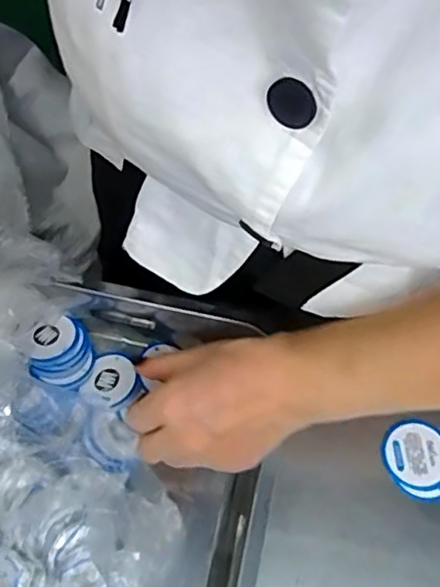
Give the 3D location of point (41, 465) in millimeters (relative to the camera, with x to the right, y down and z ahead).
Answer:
(-116, 112, 391)

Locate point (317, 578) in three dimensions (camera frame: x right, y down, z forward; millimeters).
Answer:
(65, 195, 428)

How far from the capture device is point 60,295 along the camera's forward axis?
461mm

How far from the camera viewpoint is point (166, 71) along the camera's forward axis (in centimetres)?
21.1

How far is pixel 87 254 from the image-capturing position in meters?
0.870

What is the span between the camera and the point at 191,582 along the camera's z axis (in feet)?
1.375

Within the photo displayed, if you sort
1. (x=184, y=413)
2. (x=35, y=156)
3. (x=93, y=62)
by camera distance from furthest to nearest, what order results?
(x=35, y=156) > (x=184, y=413) > (x=93, y=62)

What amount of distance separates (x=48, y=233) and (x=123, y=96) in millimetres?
663

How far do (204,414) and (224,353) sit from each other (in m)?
0.039

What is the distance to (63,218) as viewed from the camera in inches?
34.76

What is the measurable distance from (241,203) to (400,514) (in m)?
0.308

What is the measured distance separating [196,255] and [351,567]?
9.46 inches

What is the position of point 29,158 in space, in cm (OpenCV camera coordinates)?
(-27.5, -19.5, 87.1)

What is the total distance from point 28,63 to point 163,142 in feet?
2.638

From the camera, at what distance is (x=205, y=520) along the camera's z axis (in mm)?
437

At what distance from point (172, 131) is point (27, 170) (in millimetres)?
696

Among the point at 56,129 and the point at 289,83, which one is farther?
the point at 56,129

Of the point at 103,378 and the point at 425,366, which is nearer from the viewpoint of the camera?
the point at 425,366

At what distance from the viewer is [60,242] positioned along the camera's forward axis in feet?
2.817

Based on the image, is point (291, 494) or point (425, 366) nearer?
point (425, 366)

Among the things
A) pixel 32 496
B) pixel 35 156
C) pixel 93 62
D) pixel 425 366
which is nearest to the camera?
pixel 93 62

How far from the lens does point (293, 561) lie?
0.431 m

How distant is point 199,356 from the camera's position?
0.380 m
